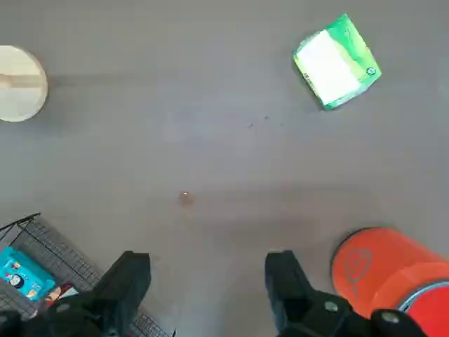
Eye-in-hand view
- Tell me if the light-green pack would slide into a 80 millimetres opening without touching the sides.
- Nope.
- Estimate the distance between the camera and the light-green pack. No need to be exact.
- 460 millimetres.
